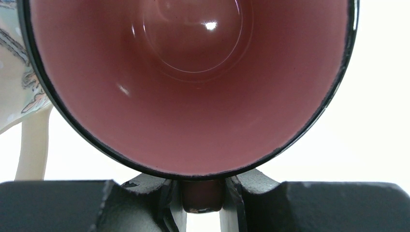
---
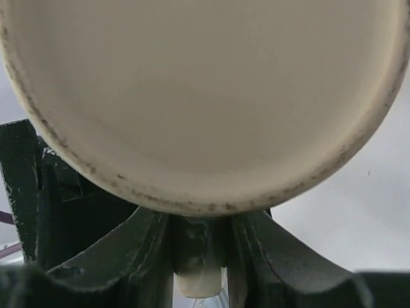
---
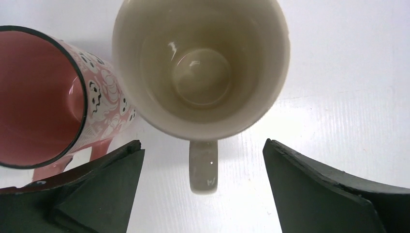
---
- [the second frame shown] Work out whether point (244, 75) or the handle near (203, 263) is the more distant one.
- The handle near (203, 263)
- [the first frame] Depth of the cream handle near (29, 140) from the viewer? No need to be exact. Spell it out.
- One hundred thirty-eight millimetres
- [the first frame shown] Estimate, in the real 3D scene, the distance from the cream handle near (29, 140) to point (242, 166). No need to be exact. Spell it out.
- One hundred forty-seven millimetres
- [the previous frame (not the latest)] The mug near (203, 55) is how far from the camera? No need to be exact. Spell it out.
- Eighty-four millimetres
